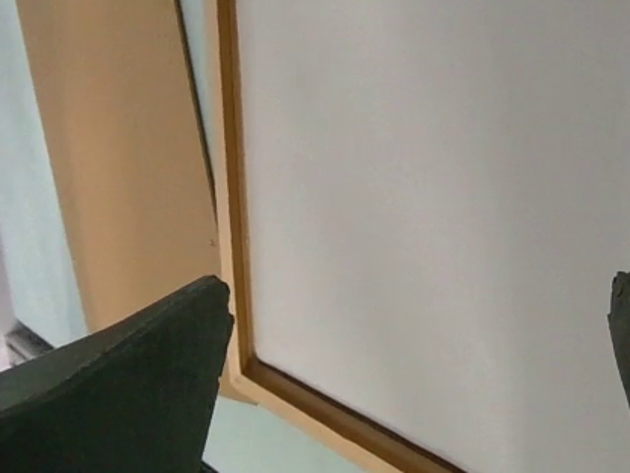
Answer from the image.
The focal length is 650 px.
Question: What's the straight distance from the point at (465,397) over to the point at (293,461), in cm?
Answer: 19.0 centimeters

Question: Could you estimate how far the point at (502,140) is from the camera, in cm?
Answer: 27.5 centimeters

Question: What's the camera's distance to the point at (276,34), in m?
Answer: 0.381 meters

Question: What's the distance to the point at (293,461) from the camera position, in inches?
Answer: 18.6 inches

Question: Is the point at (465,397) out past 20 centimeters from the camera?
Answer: yes

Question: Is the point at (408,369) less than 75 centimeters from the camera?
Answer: yes

